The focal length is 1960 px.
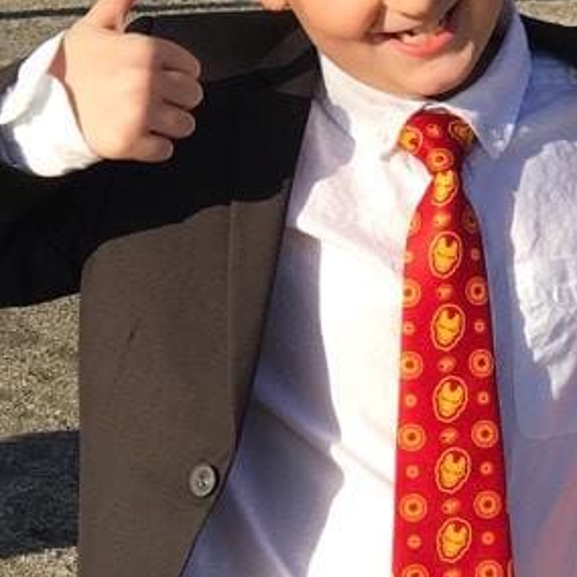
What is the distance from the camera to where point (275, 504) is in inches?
84.2

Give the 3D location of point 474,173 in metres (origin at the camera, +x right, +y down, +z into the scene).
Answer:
(0.21, -0.13, 2.18)

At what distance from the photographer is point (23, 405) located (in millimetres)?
6510

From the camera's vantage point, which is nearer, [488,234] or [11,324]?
[488,234]

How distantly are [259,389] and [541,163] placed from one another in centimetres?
41

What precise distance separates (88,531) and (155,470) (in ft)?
0.38

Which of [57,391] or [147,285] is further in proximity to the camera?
[57,391]

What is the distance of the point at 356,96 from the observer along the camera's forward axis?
2.13 meters

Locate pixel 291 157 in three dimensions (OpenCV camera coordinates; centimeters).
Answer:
(0, -14, 208)

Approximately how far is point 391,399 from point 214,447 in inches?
9.1

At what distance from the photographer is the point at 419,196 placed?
2.15 metres

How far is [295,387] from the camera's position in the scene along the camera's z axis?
2.14 metres

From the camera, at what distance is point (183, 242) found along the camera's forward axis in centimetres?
203

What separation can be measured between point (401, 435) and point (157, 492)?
264 millimetres

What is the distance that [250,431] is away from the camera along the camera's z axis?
85.2 inches

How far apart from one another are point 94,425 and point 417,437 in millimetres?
342

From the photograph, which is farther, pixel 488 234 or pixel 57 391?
pixel 57 391

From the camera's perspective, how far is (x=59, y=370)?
688cm

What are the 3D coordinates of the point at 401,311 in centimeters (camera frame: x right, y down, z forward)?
(12, 3, 209)

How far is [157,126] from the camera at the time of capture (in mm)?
1918

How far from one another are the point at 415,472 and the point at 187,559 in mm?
260
